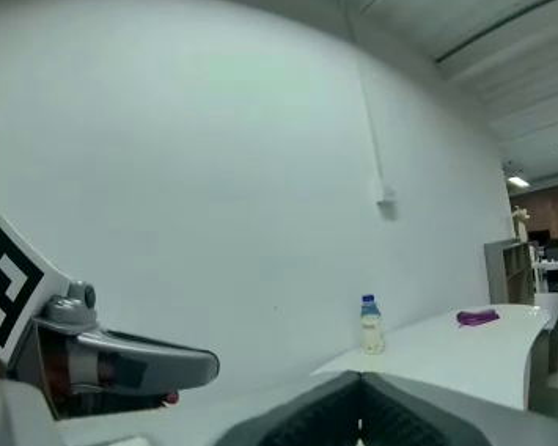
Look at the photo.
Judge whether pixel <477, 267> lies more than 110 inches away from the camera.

no

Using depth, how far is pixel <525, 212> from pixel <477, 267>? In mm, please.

Somewhere around 1100 millimetres.

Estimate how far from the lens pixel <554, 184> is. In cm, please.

Approximately 293.8 centimetres.

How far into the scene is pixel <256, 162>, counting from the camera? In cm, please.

Close to 77.8 centimetres.

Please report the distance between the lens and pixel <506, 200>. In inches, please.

I'd estimate 64.8 inches.

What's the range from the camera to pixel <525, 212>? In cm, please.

Pixel <525, 212> sits about 144.1 centimetres away.

